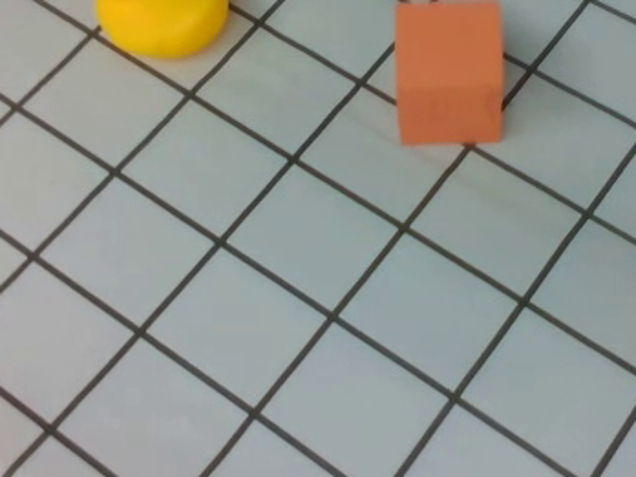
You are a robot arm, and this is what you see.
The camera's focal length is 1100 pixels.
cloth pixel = Cloth not found
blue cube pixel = Not in view
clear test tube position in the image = Can't see any clear test tube
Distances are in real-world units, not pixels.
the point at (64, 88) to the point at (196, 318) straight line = 11.0 centimeters
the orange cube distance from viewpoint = 36.2 centimeters
